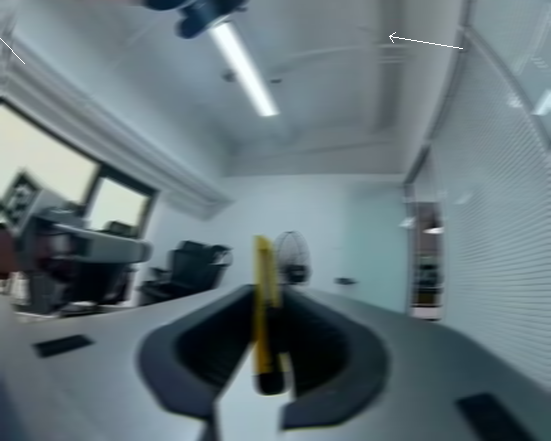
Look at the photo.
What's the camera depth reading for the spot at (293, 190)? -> 2.95 m.
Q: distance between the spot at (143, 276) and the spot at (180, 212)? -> Looks like 1.15 m.
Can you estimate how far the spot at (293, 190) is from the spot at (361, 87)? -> Close to 1.84 m.
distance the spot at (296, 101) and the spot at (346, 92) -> Roughly 0.76 m in a straight line.
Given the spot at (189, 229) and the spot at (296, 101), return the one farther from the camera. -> That's the spot at (189, 229).
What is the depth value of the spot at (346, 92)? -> The spot at (346, 92) sits about 2.30 m away.
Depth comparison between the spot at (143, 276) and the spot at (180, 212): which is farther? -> The spot at (180, 212), I'd say.
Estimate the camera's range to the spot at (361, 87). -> Somewhere near 2.16 m.
